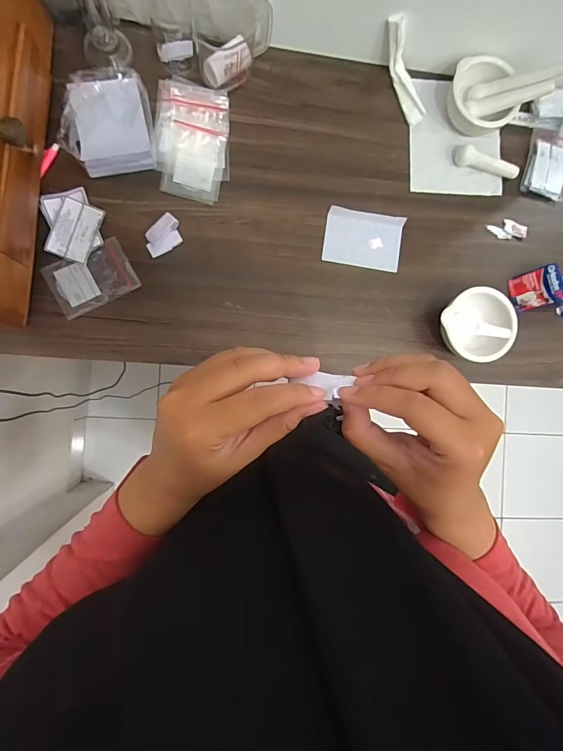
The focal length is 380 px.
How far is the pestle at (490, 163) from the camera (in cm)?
54.4
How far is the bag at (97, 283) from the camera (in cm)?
48.5
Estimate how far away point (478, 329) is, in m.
0.501
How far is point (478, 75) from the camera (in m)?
0.508
